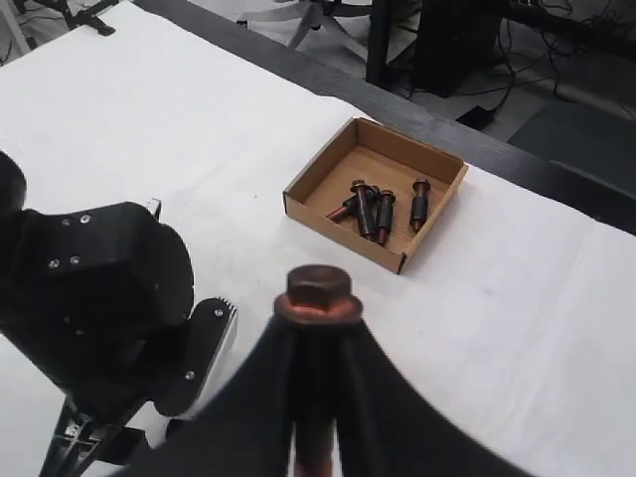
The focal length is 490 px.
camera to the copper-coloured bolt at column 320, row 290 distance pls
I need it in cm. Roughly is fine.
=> 11 cm
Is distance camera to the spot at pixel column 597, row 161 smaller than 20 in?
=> nope
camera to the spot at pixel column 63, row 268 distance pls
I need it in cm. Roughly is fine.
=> 22 cm
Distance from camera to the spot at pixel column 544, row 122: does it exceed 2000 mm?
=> nope
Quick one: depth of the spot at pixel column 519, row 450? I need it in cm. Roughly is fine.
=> 41 cm
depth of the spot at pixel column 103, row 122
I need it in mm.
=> 658 mm
